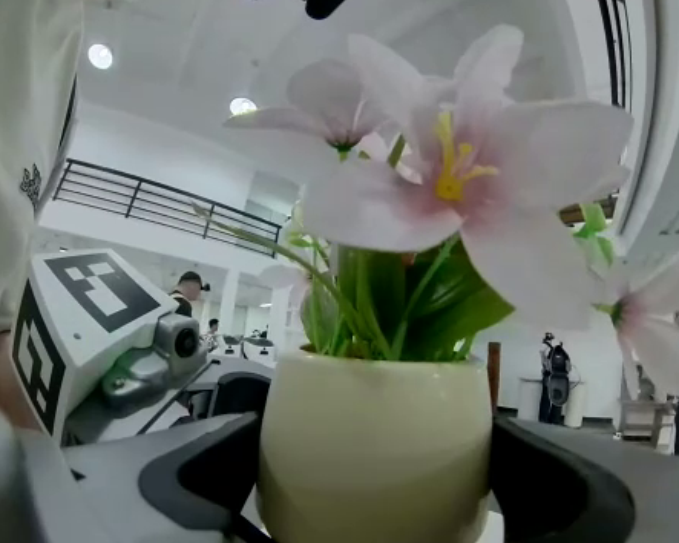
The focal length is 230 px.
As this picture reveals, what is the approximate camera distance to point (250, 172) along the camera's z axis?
187.23 inches

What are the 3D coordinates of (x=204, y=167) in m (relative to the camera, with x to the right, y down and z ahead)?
(-2.588, -1.995, 4.099)

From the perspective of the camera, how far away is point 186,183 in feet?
12.69

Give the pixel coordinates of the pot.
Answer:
(373, 454)

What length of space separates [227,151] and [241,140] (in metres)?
0.35

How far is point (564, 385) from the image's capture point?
76.87 inches

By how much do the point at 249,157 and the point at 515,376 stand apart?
654.3cm

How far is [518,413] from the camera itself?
244.4 centimetres

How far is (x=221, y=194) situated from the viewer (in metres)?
4.32

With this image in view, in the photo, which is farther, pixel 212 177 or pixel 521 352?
pixel 212 177

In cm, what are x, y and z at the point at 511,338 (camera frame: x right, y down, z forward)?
(287.7, 107.6, 313.3)

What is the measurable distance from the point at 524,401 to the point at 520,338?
1.05m

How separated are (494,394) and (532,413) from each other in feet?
3.05

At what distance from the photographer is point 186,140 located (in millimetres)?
3810

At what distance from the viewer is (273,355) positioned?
11.683ft

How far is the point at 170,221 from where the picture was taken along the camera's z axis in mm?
3654
